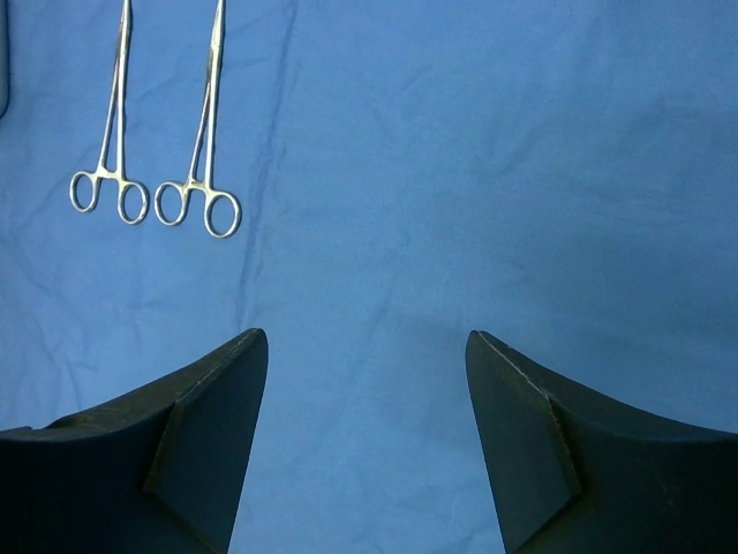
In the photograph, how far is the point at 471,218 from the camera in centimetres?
25.0

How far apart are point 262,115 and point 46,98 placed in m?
0.20

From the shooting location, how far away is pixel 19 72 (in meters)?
0.36

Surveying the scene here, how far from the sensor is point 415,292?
26.5 centimetres

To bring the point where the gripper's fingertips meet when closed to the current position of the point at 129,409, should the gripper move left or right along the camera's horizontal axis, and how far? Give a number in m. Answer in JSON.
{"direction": "left", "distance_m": 0.040}

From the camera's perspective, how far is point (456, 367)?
0.26 m

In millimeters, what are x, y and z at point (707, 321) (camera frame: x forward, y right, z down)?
(217, 165, 22)

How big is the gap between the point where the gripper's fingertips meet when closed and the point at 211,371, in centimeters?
5.6

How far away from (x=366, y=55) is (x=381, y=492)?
265mm

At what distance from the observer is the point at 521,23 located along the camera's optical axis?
23.2cm

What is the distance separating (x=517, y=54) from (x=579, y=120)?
0.155 ft

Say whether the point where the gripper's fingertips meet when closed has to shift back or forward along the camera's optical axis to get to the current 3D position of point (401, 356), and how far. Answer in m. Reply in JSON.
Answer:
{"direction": "forward", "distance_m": 0.123}

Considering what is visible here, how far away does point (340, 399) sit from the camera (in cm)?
28.9

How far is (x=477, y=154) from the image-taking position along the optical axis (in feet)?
0.81

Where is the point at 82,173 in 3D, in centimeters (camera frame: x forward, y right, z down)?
(34.3, -21.7, -7.8)

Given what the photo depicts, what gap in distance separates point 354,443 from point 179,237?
0.609 feet

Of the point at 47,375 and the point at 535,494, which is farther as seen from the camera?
the point at 47,375

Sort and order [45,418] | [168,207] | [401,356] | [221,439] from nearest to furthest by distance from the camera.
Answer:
[221,439]
[401,356]
[168,207]
[45,418]

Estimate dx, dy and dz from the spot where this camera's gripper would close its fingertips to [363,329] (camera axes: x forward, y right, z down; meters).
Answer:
(0.130, 0.001, 0.014)

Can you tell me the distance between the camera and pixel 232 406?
0.373 ft

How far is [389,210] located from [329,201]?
1.52 inches

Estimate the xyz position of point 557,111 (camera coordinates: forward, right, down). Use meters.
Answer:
(0.230, 0.098, -0.084)

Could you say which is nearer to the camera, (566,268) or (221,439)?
(221,439)

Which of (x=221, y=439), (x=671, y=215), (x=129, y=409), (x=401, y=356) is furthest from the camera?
(x=401, y=356)

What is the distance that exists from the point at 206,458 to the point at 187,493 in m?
0.01

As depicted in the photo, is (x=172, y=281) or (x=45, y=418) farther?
(x=45, y=418)

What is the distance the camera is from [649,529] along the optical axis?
55mm
